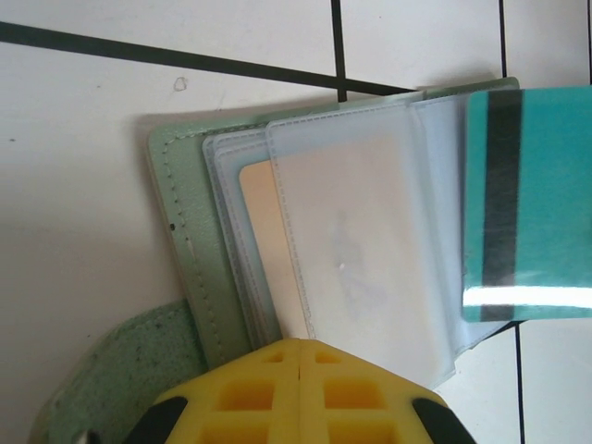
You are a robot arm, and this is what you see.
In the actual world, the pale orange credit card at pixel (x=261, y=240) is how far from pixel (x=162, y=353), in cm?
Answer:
The estimated distance from pixel (x=162, y=353) to the pale orange credit card at pixel (x=261, y=240) is 3.4 centimetres.
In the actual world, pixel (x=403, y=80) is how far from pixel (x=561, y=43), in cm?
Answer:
The estimated distance from pixel (x=561, y=43) to pixel (x=403, y=80) is 13.6 centimetres.
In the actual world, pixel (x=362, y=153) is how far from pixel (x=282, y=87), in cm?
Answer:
The estimated distance from pixel (x=282, y=87) to pixel (x=362, y=153) is 3.0 centimetres.
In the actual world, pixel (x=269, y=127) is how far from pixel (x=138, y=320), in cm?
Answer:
The estimated distance from pixel (x=138, y=320) to pixel (x=269, y=127) is 5.6 centimetres.
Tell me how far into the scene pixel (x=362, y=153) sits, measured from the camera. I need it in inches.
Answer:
In this image, the depth of pixel (x=362, y=153) is roughly 4.2 inches.
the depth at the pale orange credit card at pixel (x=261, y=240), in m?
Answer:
The range from the camera to the pale orange credit card at pixel (x=261, y=240) is 0.090 metres.
